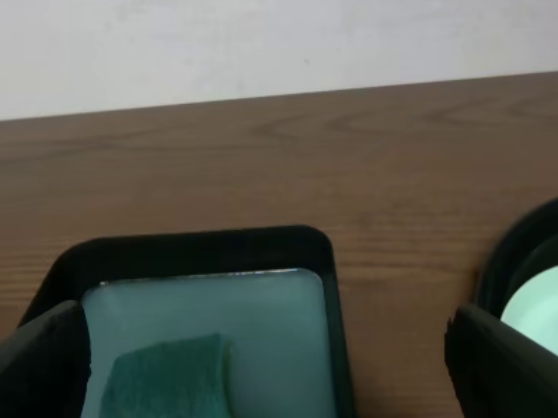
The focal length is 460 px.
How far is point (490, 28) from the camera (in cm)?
56.0
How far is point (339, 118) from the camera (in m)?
0.54
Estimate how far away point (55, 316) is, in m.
0.08
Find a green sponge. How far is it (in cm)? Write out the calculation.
Position in the image: (167, 376)
Edge pixels: (110, 375), (225, 375)
Apparent size = 225 − 110 = 115 px
Actual size ≈ 6.3 cm
Distance from the camera = focal length × actual size ÷ apparent size = 460 × 6.3 ÷ 115 = 25.2 cm
